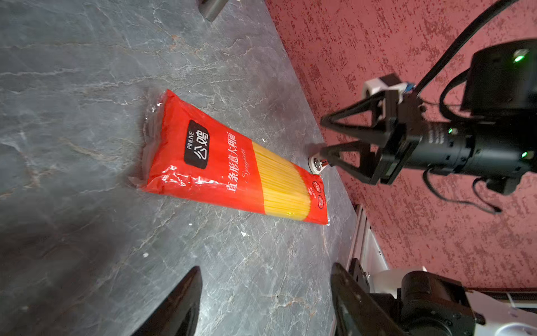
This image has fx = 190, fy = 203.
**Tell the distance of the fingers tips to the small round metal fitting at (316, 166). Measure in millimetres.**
About 327 millimetres.

